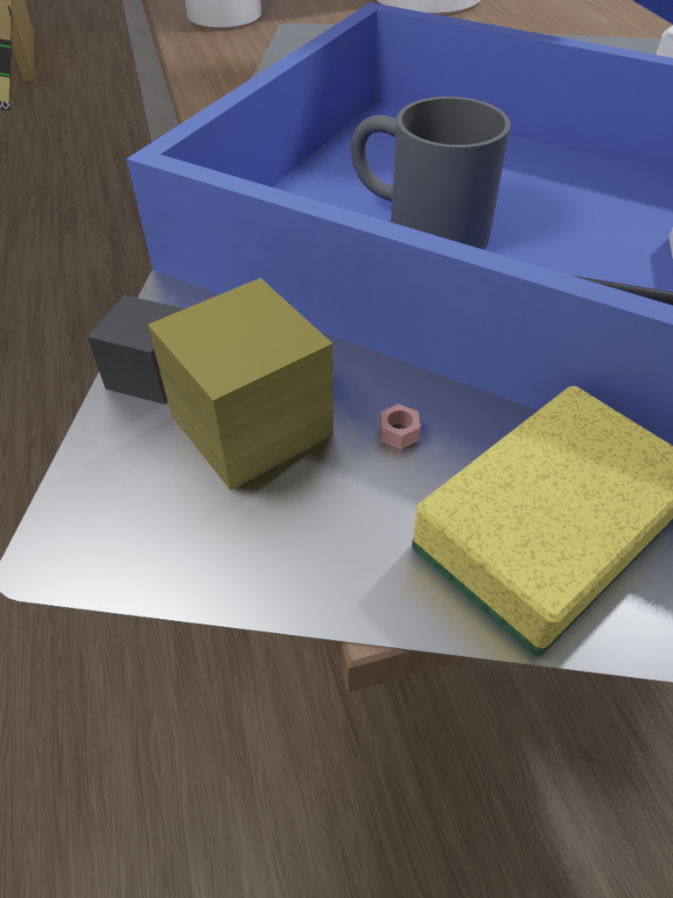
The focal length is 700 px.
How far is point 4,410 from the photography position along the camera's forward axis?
136.9 centimetres

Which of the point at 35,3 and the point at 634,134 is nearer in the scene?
the point at 634,134

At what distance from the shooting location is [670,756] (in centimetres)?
94.2

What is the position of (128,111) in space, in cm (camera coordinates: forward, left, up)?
(223.2, 65.9, 106.7)

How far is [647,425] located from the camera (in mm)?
346

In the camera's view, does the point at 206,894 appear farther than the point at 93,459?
Yes

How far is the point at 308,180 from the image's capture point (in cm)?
52.8

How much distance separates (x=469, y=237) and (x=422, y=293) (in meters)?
0.111

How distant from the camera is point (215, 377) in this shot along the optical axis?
0.303m

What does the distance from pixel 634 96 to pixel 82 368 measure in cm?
119.4

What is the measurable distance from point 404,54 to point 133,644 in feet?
2.800

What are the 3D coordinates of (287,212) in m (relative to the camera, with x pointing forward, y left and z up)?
(0.369, 0.025, 0.124)

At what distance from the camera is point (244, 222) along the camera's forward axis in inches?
15.33

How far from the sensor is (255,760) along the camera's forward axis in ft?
3.086

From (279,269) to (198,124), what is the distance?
11.4cm

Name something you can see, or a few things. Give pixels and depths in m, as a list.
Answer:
- sponge [549, 516]: 0.291 m
- mug [438, 171]: 0.413 m

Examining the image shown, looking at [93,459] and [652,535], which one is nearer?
[652,535]

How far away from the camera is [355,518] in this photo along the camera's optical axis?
32.9 cm
